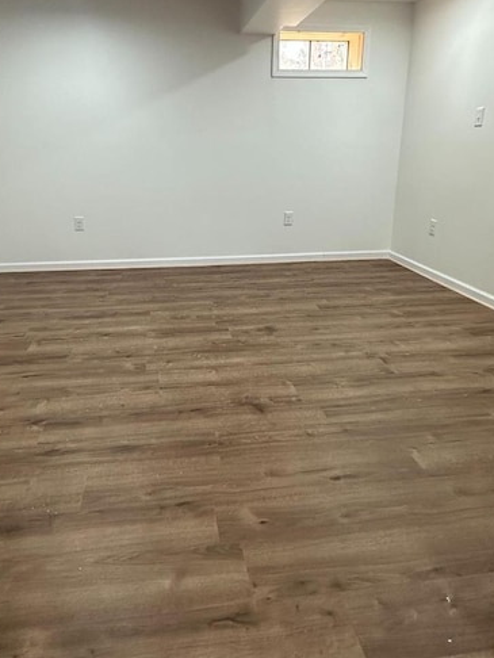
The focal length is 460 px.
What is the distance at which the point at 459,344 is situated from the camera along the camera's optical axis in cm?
293

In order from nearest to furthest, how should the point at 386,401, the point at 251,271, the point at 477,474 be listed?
the point at 477,474
the point at 386,401
the point at 251,271

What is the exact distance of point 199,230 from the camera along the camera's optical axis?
4.50m

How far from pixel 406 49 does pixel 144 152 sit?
2.68 metres

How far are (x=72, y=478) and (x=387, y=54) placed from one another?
4.51 meters

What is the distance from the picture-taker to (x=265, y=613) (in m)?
1.27

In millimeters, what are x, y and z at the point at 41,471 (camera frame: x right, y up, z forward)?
(-787, -531, 1730)

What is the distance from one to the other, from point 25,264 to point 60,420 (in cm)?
285

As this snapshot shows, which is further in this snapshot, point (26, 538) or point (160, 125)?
point (160, 125)

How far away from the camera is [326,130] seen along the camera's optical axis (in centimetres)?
438

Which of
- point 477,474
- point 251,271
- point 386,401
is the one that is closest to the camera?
point 477,474

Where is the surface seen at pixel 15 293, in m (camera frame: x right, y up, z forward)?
(-1.96, 0.32, 3.71)

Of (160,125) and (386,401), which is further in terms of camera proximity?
(160,125)

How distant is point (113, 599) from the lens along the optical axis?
129 centimetres

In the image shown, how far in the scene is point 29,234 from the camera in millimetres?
4229

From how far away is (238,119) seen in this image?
4182 millimetres

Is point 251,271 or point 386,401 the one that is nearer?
point 386,401

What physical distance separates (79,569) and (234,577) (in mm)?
455

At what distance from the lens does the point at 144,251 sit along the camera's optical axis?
447cm

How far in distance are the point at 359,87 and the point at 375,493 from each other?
394 cm

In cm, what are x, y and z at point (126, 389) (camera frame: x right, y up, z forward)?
(-62, -29, 229)

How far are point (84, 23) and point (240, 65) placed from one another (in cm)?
140

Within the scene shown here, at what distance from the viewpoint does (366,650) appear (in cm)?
119
